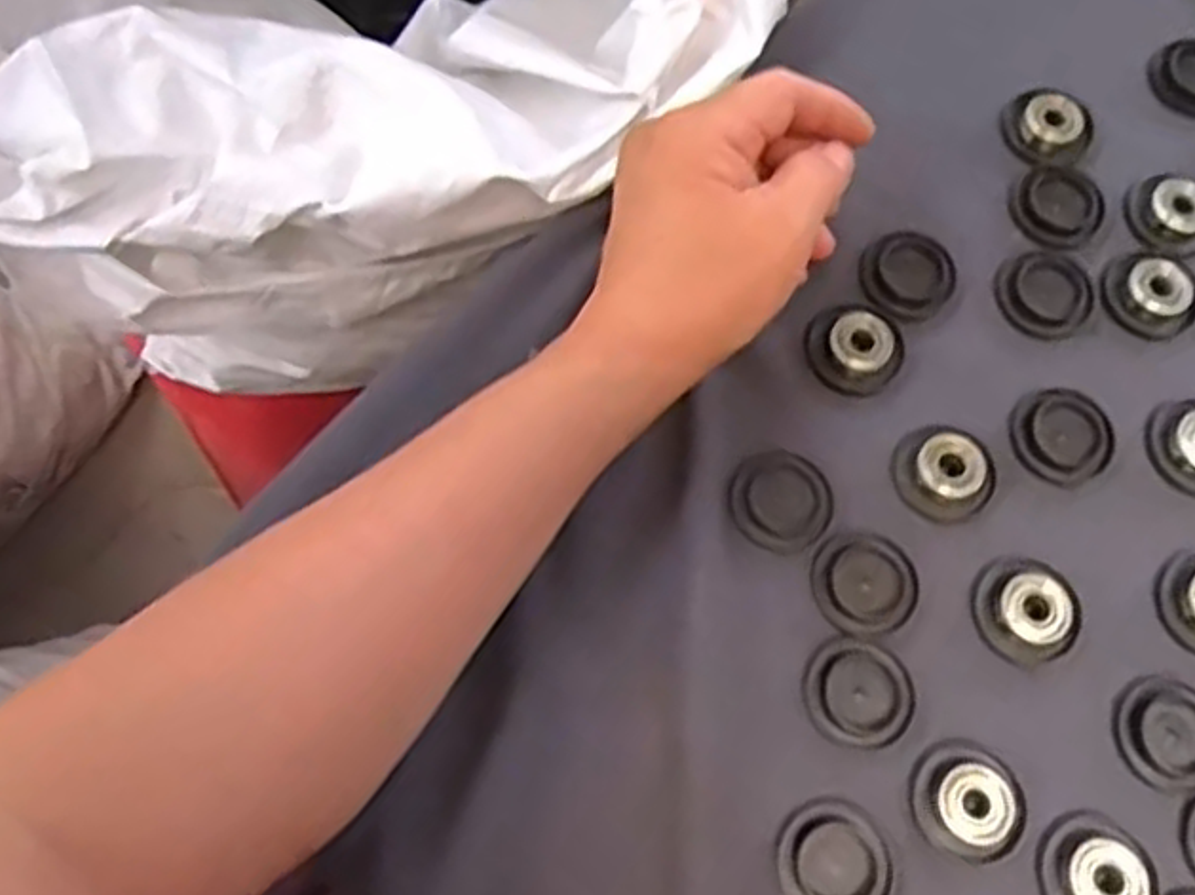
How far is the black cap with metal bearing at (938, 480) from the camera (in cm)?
38.1
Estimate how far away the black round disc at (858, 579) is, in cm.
36.8
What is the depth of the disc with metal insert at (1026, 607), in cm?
36.6
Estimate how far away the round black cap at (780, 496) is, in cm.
37.9
